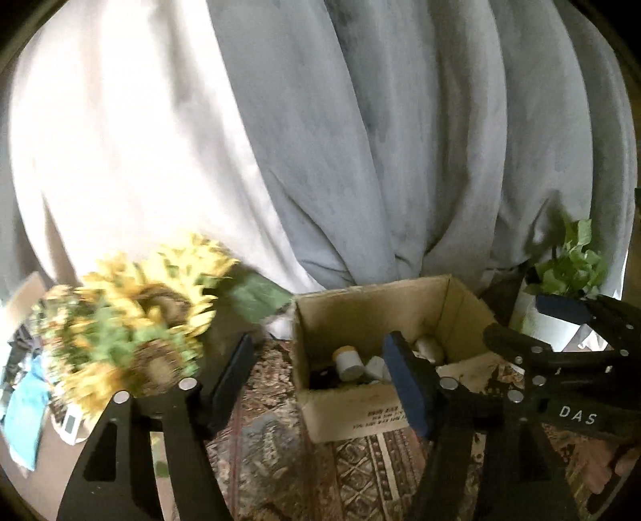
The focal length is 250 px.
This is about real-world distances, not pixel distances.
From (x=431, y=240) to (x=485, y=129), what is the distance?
17.9cm

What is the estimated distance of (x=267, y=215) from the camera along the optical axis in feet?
1.146

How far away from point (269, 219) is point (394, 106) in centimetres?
23.1

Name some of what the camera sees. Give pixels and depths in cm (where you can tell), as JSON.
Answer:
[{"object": "yellow lid", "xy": [344, 350], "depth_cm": 34.7}, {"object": "open cardboard box", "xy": [352, 417], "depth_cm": 22.5}, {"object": "green potted plant", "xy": [569, 268]}]

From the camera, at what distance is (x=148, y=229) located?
281mm

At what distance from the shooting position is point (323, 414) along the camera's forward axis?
8.42 inches

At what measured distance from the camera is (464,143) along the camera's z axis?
0.725 ft

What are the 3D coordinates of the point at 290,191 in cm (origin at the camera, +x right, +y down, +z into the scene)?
(-3.5, -10.4, 30.4)

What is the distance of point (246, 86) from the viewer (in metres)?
0.226

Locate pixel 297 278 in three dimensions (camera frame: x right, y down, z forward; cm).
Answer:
(-3.2, 1.0, 38.8)

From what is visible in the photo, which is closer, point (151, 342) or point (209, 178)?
point (151, 342)

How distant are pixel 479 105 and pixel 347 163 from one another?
0.170m

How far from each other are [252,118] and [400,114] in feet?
0.584

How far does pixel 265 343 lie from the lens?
426 mm

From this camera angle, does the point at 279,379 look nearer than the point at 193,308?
No

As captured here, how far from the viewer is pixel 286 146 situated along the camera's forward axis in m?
0.248

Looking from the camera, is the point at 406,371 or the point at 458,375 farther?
the point at 458,375

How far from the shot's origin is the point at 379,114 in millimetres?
220
